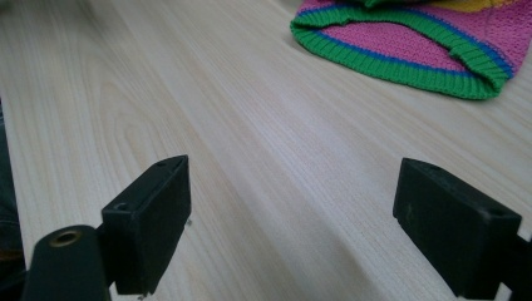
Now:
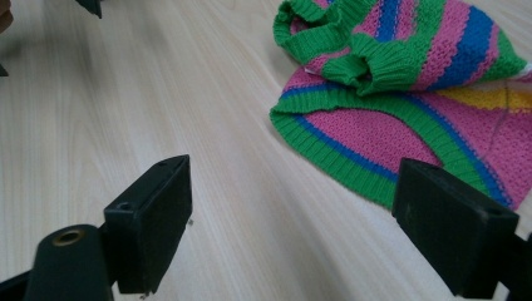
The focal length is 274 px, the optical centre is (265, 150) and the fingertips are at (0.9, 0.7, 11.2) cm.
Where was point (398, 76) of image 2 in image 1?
out of view
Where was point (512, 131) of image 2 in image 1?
[500, 20]
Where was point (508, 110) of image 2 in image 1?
[494, 7]
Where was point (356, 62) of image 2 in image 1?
out of view
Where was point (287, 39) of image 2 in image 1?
out of view
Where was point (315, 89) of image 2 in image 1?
[326, 9]
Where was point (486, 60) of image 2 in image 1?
out of view
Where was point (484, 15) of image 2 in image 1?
out of view
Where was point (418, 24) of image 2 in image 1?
out of view
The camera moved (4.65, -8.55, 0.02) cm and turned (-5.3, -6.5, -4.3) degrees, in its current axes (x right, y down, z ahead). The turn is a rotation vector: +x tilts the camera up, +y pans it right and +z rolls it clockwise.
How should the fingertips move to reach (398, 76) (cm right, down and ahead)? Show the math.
In image 1: out of view, so can't triangulate
Estimated depth ≈ 17.0 cm
Right of the camera = (x - centre x) · depth / focal length = (398 - 265) · 17.0 / 274 = 8.3 cm
Down from the camera = (y - centre y) · depth / focal length = (76 - 150) · 17.0 / 274 = -4.6 cm
Offset = (right, down, depth) - fingertips = (8.3, -4.6, 17.0) - (0.9, 0.7, 11.2) = (7.4, -5.3, 5.8) cm
Is that point where the fingertips would close? no
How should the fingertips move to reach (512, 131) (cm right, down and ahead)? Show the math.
In image 1: (500, 20)
Lens distortion: small
Without the rotation = (500, 20) rotated by (5.3, 6.5, 4.3) degrees = (587, -8)
Shift in y = -8 - 131 = -139 px
Pixels from centre = -8 - 150 = -158 px
Depth = (focal length · move down - pixels from centre · move ahead) / shift = (274 · (-8.55) - (-158) · 0.02) / (-139) = (-2342.7 - (-3.16)) / (-139) = -2339.54 / (-139) = 16.8 cm
Right of the camera ≈ 15.3 cm
Down from the camera ≈ -1.2 cm
Offset = (right, down, depth) - fingertips = (15.3, -1.2, 16.8) - (0.9, 0.7, 11.2) = (14.4, -1.9, 5.6) cm
Is that point where the fingertips would close? no
